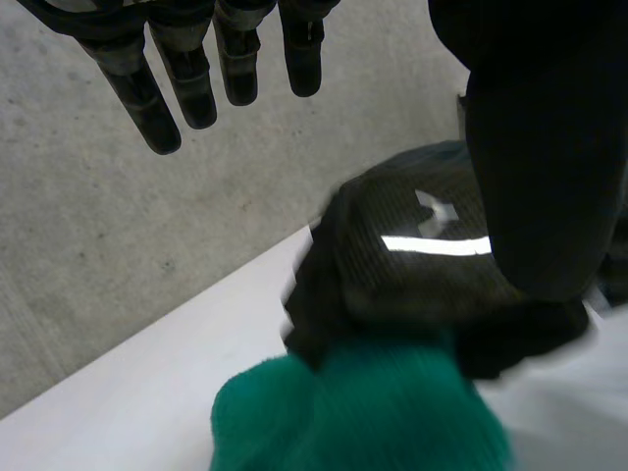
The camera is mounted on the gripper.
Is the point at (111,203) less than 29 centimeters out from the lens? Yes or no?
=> no
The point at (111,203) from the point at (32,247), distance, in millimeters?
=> 125 millimeters
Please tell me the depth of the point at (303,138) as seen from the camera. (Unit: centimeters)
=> 93.5 centimeters
